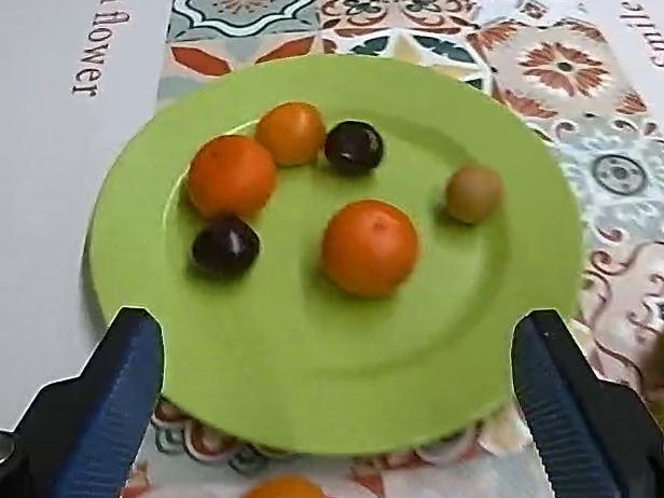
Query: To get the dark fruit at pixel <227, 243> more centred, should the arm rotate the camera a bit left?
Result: Yes
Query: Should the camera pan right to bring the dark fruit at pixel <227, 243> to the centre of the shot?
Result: No
